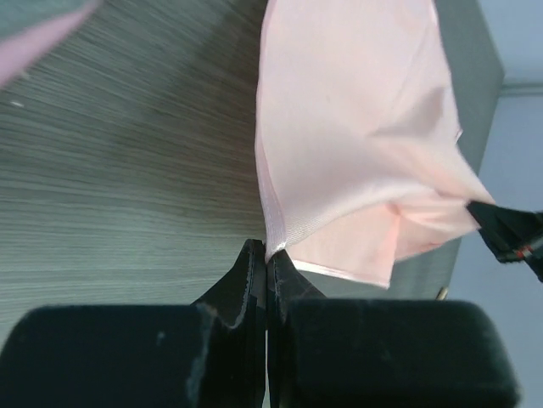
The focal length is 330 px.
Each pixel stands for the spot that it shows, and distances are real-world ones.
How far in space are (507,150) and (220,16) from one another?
81.6 centimetres

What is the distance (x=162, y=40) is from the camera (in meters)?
0.20

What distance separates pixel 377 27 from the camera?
0.35 meters

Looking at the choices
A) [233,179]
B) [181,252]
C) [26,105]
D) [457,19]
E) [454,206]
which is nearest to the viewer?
[26,105]

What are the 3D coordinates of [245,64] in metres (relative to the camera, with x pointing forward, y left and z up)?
(0.250, 0.020, 0.107)

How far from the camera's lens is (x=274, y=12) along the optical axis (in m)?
0.26

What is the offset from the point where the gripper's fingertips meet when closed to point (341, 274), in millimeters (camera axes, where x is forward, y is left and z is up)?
(240, -84, -61)

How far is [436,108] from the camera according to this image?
18.73 inches

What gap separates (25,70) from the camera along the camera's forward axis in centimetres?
15.9

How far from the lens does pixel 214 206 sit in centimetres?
25.6

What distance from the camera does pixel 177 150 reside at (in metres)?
0.23

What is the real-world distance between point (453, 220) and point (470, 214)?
0.03 meters

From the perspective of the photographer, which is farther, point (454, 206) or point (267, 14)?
point (454, 206)

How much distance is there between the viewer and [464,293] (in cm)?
79.4

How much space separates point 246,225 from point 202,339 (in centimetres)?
25.2

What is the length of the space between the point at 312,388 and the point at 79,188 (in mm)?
195

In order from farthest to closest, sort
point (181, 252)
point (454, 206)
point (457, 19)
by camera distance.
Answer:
point (457, 19) → point (454, 206) → point (181, 252)

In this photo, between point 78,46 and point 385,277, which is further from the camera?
point 385,277

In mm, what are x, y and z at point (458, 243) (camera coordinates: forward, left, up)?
(781, -440, -89)

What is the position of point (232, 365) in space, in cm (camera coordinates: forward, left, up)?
(5.1, 0.6, -2.4)

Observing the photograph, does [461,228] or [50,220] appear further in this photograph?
[461,228]

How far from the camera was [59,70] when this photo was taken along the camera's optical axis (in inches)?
6.66

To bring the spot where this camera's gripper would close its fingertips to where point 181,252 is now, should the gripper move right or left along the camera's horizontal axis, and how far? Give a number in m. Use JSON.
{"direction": "left", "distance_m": 0.063}

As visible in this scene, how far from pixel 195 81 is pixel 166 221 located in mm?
97

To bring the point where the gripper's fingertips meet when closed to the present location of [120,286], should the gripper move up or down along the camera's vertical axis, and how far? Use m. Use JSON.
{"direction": "down", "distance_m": 0.034}

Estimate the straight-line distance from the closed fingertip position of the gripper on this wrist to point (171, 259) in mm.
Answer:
114

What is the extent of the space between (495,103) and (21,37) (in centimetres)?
88.1
